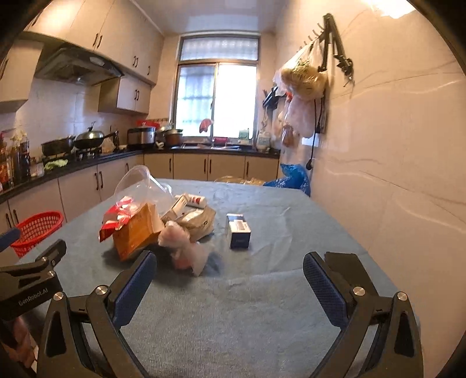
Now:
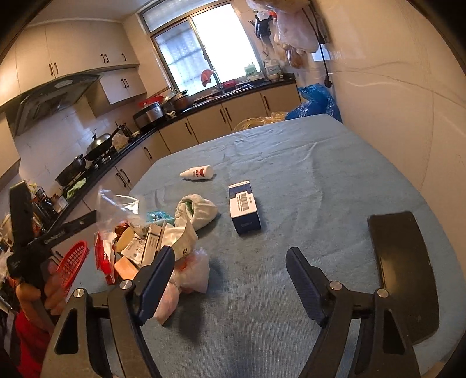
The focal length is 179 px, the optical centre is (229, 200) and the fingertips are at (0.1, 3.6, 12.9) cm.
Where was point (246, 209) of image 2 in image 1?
[243, 229]
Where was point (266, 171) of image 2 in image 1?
[249, 215]
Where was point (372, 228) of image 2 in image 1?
[327, 258]
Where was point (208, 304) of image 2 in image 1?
[209, 287]
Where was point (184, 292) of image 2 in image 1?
[185, 274]
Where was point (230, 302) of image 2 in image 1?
[228, 287]
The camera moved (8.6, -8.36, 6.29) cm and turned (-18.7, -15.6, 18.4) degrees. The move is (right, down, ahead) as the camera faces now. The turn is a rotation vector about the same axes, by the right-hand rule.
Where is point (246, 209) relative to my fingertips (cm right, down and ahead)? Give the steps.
In image 1: (243, 229)
Lens distortion: small
Corrected for the turn = (243, 229) rotated by (18.7, 15.6, -18.4) degrees = (294, 156)
Shift in y = 156 - 209 = -53 px
Pixels from centre = 156 - 200 = -44 px
Depth = (focal length * move down - pixels from centre * move ahead) / shift = (179 * (-8.36) - (-44) * 6.29) / (-53) = (-1496.44 - (-276.76)) / (-53) = -1219.68 / (-53) = 23.0 cm
Right of the camera = (x - centre x) * depth / focal length = (246 - 229) * 23.0 / 179 = 2.2 cm
Down from the camera = (y - centre y) * depth / focal length = (209 - 200) * 23.0 / 179 = 1.2 cm
Offset = (right, down, depth) - fingertips = (2.2, 1.2, 23.0) - (0.1, 3.6, 12.9) = (2.1, -2.4, 10.1) cm
Is that point where the fingertips would close? no
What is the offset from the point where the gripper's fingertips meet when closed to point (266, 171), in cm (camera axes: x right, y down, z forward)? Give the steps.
In image 1: (249, 215)
Lens distortion: small
Corrected for the turn = (249, 215) rotated by (18.7, 15.6, -18.4) degrees = (297, 139)
Shift in y = 139 - 171 = -32 px
Pixels from centre = 139 - 200 = -61 px
Depth = (focal length * move down - pixels from centre * move ahead) / shift = (179 * (-8.36) - (-61) * 6.29) / (-32) = (-1496.44 - (-383.69)) / (-32) = -1112.75 / (-32) = 34.8 cm
Right of the camera = (x - centre x) * depth / focal length = (266 - 229) * 34.8 / 179 = 7.2 cm
Down from the camera = (y - centre y) * depth / focal length = (171 - 200) * 34.8 / 179 = -5.6 cm
Offset = (right, down, depth) - fingertips = (7.2, -5.6, 34.8) - (0.1, 3.6, 12.9) = (7.1, -9.2, 21.9) cm
Is that point where the fingertips would close? no
